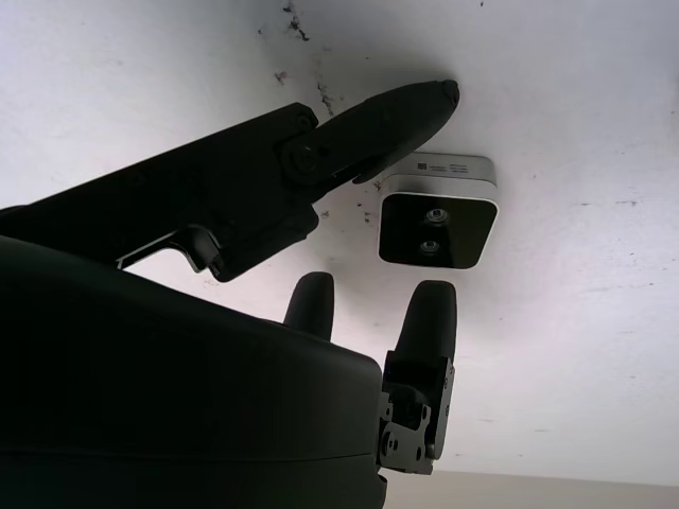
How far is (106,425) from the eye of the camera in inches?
2.03

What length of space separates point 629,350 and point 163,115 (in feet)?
0.969

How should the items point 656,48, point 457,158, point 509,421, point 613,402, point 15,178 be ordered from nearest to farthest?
point 656,48 → point 457,158 → point 15,178 → point 613,402 → point 509,421

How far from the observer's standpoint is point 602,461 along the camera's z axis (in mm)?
503

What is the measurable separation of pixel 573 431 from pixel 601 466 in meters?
0.163

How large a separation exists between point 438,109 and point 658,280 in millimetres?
158

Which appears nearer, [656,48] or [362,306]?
[656,48]

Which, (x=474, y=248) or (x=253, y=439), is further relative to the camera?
(x=474, y=248)

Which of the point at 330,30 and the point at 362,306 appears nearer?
the point at 330,30

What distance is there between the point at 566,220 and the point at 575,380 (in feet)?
0.628

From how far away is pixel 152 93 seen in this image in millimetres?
158

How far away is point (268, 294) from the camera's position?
263 millimetres

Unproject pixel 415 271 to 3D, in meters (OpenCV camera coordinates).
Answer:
(0.036, 0.009, 0.223)

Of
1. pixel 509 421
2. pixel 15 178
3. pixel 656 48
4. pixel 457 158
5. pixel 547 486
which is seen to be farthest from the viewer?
pixel 547 486

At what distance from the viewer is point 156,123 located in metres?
0.169

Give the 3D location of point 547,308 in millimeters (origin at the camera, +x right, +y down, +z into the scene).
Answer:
(114, 30, 237)

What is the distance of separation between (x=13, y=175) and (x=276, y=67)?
16.1 centimetres

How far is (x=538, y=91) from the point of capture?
0.136 meters

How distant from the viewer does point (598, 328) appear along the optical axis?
24.7 cm

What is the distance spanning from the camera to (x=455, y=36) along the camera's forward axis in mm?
126

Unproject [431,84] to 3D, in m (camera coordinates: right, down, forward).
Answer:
(0.025, -0.052, 0.127)

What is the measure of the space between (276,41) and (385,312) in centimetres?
17.4

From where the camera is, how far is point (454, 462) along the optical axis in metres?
0.622
